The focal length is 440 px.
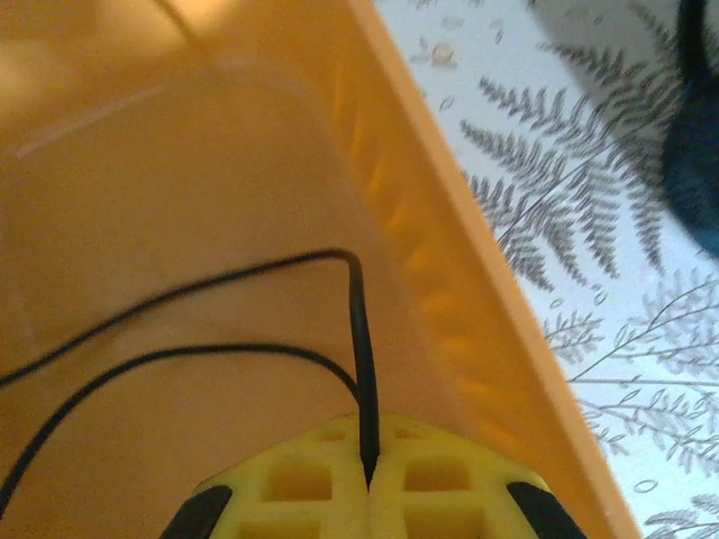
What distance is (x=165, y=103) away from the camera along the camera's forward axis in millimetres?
165

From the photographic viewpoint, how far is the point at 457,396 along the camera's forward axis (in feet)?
0.501

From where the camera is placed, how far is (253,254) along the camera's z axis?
16.0cm

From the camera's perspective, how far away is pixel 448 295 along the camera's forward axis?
13.2 centimetres

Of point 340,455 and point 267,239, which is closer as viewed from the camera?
point 340,455

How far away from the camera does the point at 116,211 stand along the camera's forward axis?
161 mm

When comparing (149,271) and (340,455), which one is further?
(149,271)

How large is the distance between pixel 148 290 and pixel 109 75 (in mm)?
77

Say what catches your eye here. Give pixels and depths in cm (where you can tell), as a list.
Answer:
- orange bin (170, 282): 15.8 cm
- black wire (360, 326)

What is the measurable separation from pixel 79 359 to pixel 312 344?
83 mm

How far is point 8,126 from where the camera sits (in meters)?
0.153

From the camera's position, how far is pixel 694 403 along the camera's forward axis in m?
0.159

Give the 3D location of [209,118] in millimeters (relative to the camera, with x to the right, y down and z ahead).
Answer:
(-58, -57, 166)

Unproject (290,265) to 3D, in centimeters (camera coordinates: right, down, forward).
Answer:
(-2.6, -0.1, 16.0)

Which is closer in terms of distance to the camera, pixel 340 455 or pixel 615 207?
pixel 340 455

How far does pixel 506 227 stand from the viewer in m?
0.167

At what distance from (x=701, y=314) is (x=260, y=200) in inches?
6.72

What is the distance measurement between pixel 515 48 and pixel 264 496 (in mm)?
183
